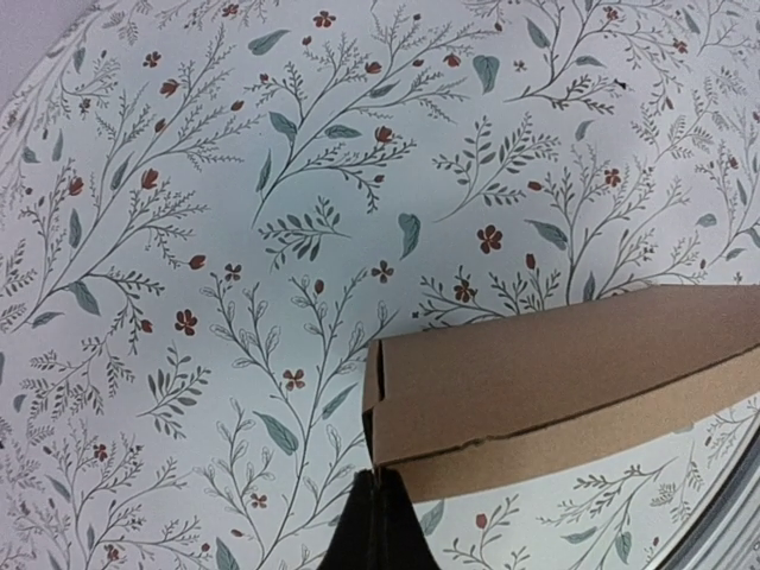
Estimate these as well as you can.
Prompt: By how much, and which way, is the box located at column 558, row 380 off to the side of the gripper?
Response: right by 55 millimetres

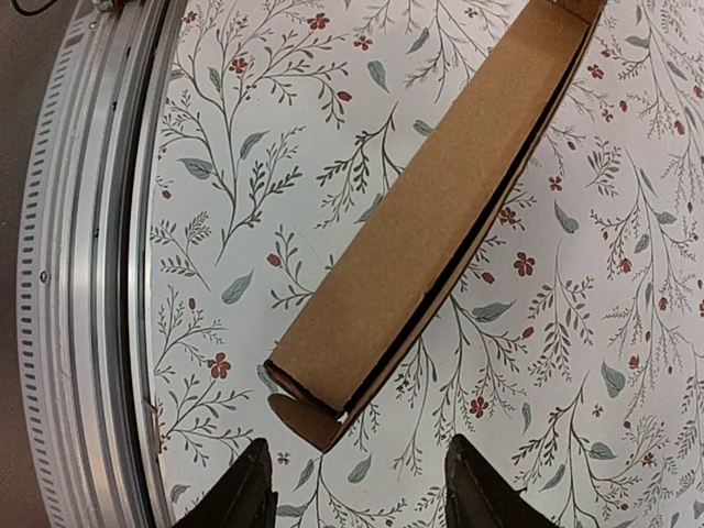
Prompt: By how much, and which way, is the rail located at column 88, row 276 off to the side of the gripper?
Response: left by 223 millimetres

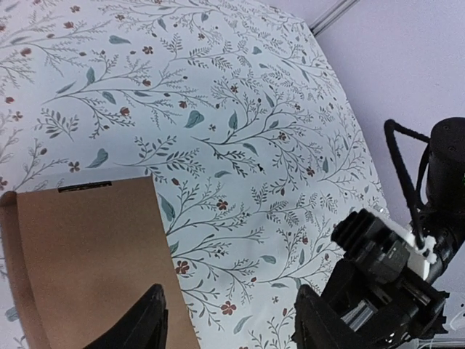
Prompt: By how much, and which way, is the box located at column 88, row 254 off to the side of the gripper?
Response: left by 118 millimetres

